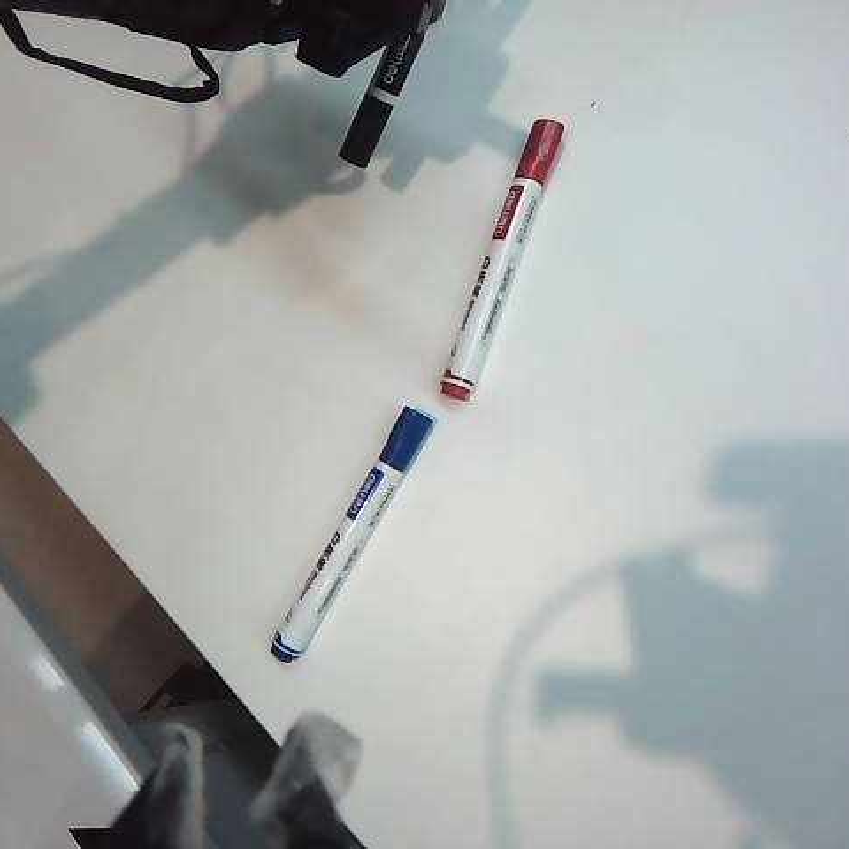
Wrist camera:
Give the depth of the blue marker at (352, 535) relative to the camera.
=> Roughly 405 millimetres.
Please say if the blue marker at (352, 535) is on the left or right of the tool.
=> Right.
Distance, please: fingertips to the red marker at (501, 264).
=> Roughly 337 millimetres.
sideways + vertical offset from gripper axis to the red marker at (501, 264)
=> 93 millimetres to the right and 59 millimetres down.
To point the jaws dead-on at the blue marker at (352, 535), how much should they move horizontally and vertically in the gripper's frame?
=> 21 millimetres to the right and 178 millimetres down.
